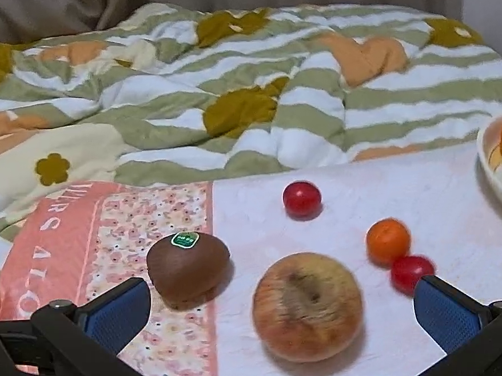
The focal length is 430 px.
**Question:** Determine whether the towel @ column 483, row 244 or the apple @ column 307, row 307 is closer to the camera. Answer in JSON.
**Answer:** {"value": "apple"}

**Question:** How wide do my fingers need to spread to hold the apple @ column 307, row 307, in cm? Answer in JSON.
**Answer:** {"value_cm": 6.9}

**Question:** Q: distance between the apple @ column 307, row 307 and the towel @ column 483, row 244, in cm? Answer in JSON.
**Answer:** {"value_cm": 18.9}

